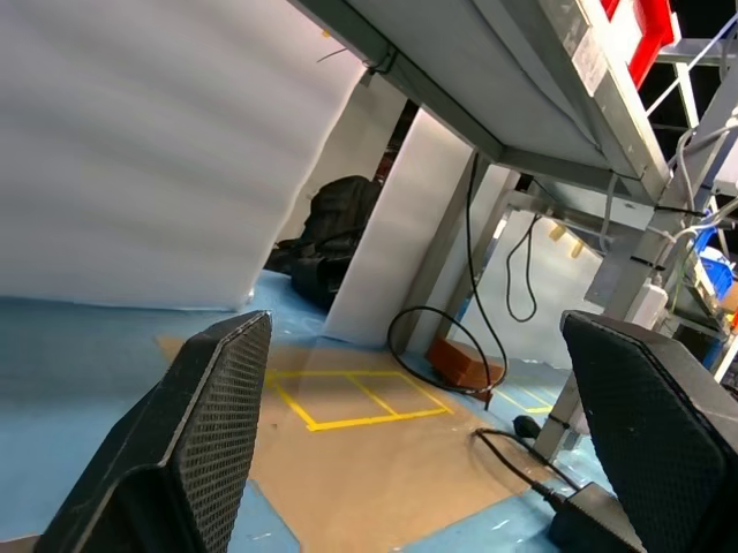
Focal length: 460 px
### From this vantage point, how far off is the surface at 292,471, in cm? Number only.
40.6

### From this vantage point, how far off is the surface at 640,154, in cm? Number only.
50.9

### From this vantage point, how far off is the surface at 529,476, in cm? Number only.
60.3

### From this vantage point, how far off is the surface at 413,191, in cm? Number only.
79.3

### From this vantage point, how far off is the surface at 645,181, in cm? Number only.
55.4

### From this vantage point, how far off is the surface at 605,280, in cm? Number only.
75.8

